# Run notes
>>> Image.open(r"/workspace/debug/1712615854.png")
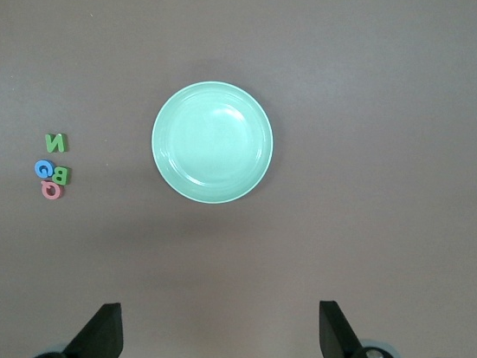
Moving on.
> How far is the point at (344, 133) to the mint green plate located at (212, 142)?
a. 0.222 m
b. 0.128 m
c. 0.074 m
a. 0.222 m
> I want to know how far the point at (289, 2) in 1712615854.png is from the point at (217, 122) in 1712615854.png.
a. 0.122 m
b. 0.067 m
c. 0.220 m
c. 0.220 m
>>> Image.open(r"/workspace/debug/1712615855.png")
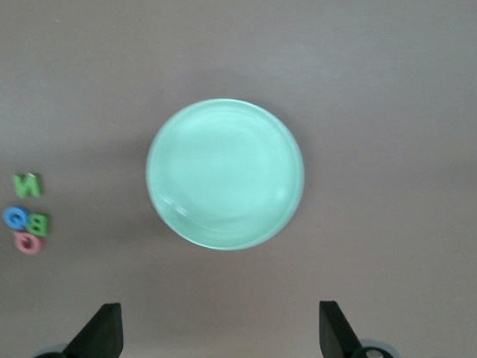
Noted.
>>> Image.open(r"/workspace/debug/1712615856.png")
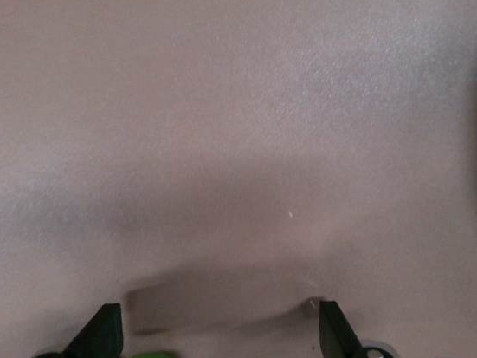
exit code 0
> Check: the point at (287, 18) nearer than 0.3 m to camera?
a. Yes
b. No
a. Yes
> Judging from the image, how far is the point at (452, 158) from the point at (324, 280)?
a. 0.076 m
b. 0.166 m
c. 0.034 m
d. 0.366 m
a. 0.076 m
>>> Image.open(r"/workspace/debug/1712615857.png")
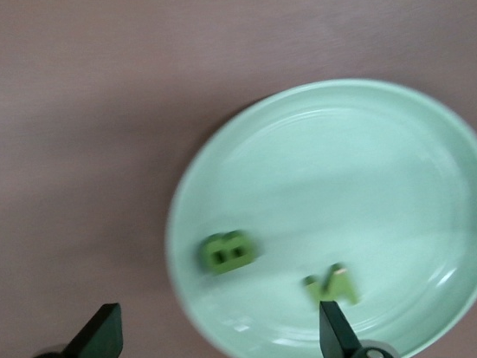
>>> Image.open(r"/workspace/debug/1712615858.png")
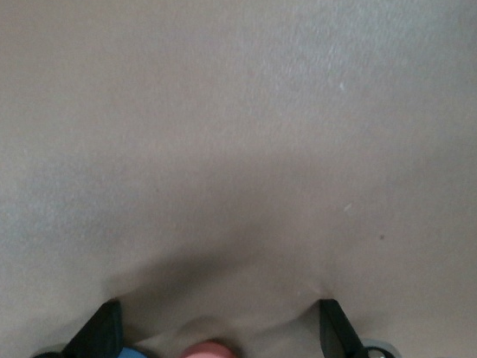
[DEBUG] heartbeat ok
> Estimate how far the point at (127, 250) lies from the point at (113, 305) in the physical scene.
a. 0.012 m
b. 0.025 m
b. 0.025 m
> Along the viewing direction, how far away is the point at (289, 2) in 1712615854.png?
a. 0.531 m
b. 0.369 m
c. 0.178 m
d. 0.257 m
a. 0.531 m
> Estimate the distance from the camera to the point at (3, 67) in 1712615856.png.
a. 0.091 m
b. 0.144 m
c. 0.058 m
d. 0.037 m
b. 0.144 m
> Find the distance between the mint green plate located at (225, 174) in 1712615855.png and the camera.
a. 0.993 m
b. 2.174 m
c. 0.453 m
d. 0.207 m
c. 0.453 m
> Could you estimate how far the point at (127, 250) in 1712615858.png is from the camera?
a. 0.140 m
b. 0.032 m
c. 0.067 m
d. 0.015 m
a. 0.140 m
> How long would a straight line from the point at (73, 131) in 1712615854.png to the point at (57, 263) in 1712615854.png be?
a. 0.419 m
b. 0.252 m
b. 0.252 m
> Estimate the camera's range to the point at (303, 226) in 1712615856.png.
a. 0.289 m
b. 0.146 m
b. 0.146 m
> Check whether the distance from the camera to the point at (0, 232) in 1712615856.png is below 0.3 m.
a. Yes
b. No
a. Yes
